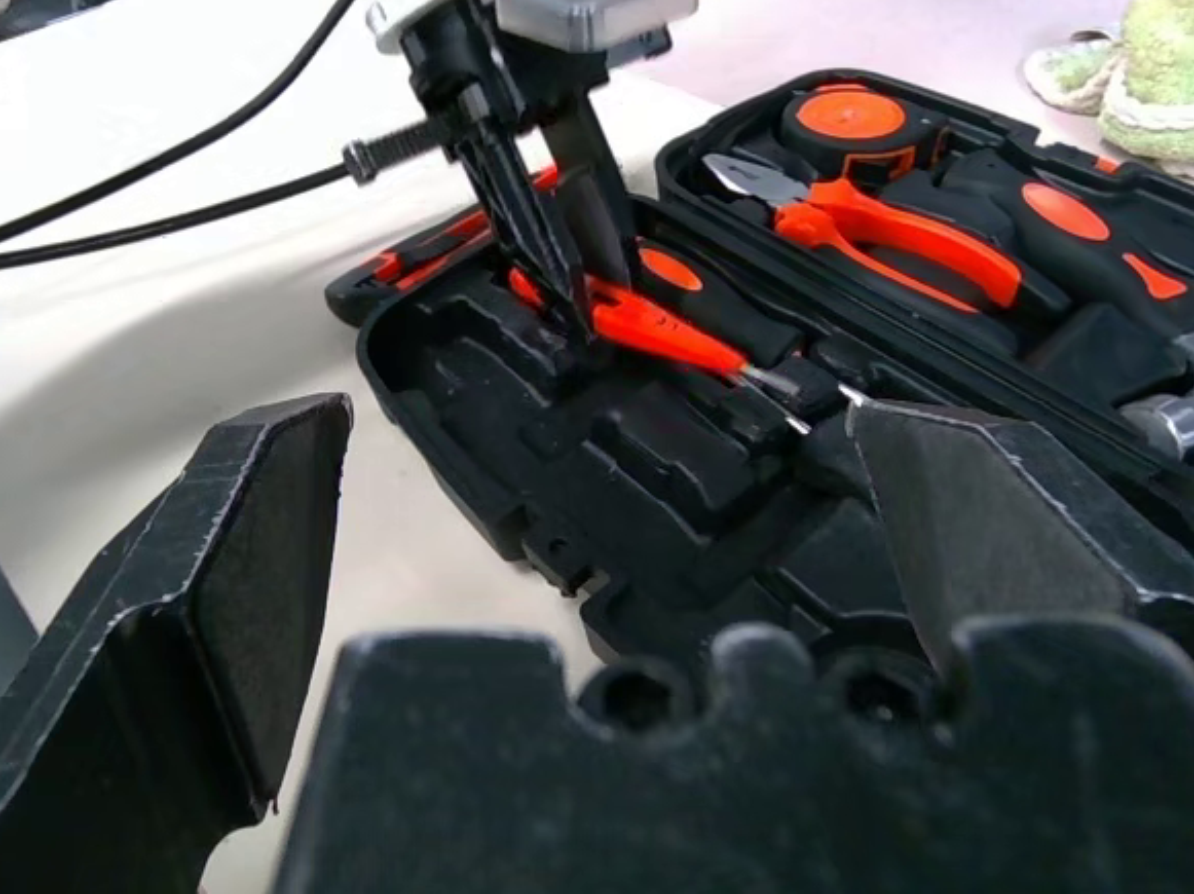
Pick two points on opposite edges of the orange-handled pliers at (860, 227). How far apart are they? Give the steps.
True size ≈ 14.7 cm
Endpoints: (702, 161), (1064, 313)
Size in the image = √((1064 - 702)² + (313 - 161)²) = 393 px
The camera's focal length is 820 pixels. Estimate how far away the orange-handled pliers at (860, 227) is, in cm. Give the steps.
Depth = focal length × true size / size in the image = 820 × 14.7 / 393 = 30.7 cm
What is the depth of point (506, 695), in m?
0.049
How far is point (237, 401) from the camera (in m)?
0.299
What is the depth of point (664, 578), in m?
0.224
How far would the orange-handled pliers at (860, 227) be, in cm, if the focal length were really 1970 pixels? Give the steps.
Depth = focal length × true size / size in the image = 1970 × 14.7 / 393 = 73.7 cm
